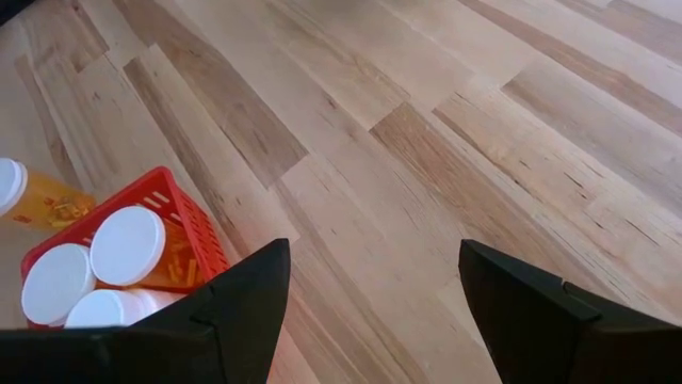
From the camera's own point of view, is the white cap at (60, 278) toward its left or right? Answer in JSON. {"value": "left"}
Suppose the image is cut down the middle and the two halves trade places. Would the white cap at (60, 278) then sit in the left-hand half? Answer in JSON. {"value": "no"}
